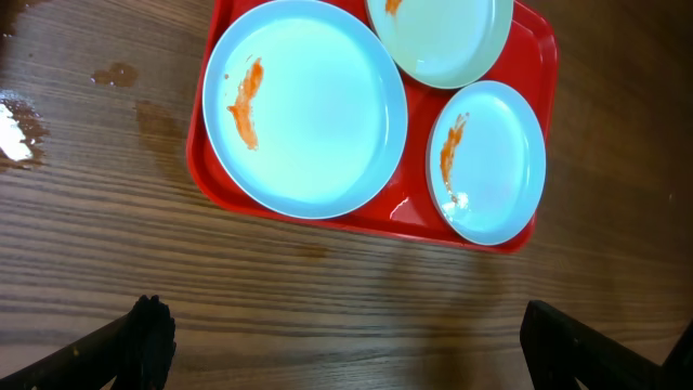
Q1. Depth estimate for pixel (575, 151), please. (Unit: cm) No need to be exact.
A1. about 49 cm

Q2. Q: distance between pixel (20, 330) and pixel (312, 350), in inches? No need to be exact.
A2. about 9 in

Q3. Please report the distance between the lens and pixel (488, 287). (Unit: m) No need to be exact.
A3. about 0.43 m

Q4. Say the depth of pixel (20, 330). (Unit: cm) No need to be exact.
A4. about 23 cm

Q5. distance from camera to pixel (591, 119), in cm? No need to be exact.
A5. about 51 cm

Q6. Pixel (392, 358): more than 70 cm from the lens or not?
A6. no

